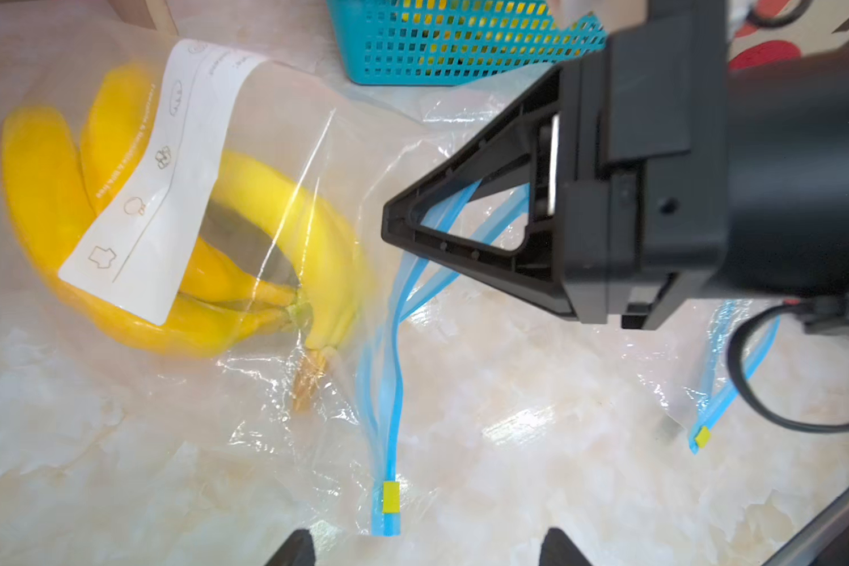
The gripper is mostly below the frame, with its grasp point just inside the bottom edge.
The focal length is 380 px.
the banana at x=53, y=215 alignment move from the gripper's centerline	7 inches to the left / 2 inches up
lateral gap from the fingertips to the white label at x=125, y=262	5 inches to the left
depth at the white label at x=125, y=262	7 inches
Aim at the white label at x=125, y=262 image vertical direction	up
